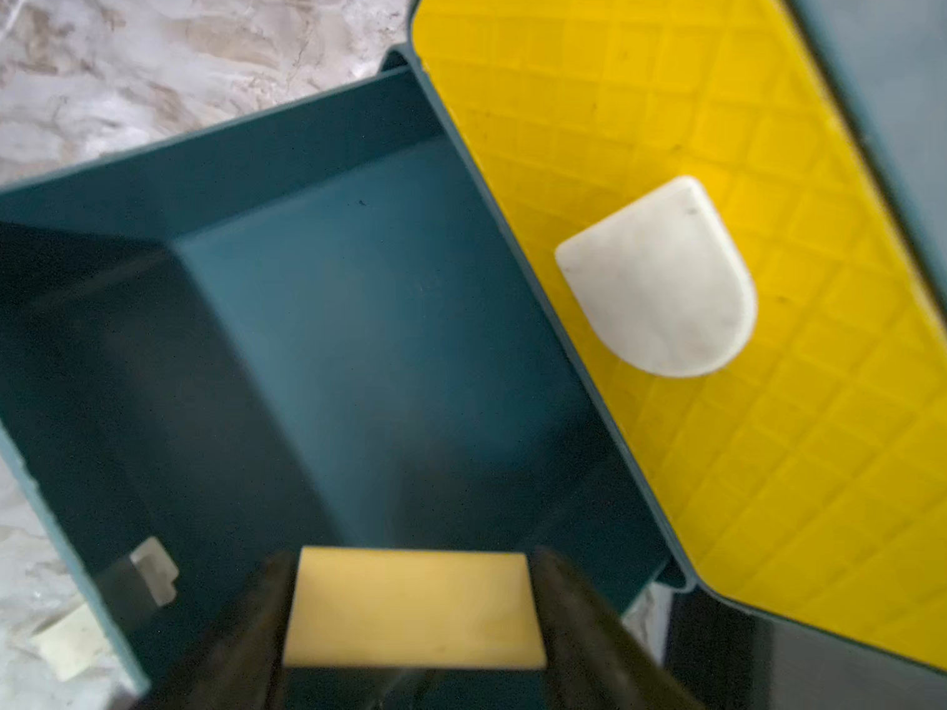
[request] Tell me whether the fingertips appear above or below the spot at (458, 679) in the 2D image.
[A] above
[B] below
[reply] [A]
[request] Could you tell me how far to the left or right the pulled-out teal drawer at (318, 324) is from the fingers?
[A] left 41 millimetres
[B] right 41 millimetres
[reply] [A]
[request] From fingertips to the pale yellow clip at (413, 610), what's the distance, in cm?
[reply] 1.8 centimetres
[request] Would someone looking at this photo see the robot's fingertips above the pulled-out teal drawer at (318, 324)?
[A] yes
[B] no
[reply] [B]
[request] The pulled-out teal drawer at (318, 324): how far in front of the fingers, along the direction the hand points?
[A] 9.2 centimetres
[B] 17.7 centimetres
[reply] [A]
